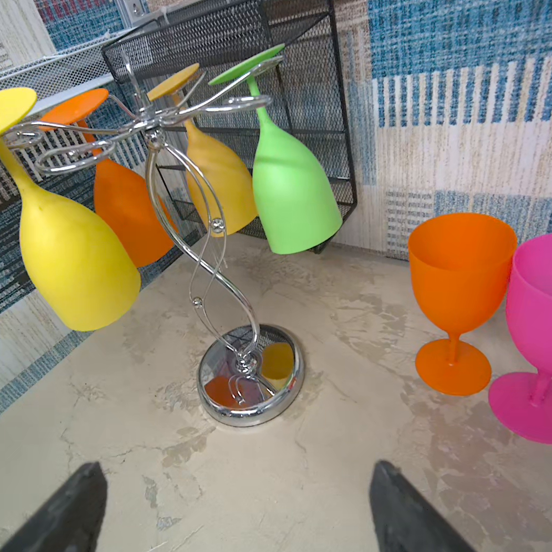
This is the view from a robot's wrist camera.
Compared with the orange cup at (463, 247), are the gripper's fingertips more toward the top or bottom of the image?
bottom

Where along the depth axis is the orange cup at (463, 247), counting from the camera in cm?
35.2 cm

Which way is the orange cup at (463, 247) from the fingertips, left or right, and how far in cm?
22.4 cm right

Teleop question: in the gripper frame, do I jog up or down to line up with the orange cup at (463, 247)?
down

